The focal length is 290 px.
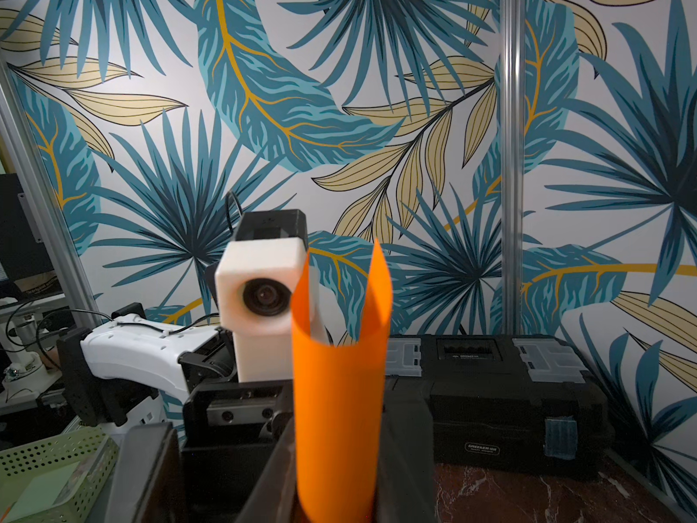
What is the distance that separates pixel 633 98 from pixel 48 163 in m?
1.046

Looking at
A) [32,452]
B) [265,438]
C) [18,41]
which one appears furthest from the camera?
[32,452]

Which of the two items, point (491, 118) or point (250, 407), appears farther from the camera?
point (491, 118)

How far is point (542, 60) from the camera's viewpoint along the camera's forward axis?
24.20 inches

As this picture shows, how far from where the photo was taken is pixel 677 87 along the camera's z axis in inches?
17.14

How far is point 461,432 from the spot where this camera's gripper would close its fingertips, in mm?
593

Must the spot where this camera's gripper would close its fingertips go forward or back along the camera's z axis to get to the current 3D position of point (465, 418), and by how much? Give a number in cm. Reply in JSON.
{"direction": "forward", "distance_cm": 47.9}

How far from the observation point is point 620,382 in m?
0.595

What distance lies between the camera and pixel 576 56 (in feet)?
1.805

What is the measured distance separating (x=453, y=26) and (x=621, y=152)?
1.283 feet

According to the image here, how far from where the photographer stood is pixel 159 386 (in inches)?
11.27

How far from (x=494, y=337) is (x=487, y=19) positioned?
0.644 m

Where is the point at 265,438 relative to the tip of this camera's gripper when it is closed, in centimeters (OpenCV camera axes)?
(-3.0, 2.1, 2.8)

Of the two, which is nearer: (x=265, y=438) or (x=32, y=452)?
(x=265, y=438)

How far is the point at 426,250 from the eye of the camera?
75.4cm

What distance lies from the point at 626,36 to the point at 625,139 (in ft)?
0.471

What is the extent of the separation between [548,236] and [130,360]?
2.612 ft

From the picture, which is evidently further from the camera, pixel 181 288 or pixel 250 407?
pixel 181 288

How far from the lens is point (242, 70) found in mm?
567

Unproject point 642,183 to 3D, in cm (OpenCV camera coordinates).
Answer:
(47.0, -11.6, 49.8)

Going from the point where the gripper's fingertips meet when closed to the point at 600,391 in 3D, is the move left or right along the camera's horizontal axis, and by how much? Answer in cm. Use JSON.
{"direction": "right", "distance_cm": 42.9}

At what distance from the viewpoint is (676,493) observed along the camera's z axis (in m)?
0.539

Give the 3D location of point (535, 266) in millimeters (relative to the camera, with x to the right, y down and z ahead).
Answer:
(450, 11, 741)

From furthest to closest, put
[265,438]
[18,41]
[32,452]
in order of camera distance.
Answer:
[32,452]
[18,41]
[265,438]

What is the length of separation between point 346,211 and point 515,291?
498 mm

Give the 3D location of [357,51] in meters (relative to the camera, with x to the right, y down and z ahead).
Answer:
(0.018, -0.402, 0.599)

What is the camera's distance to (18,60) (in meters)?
0.493
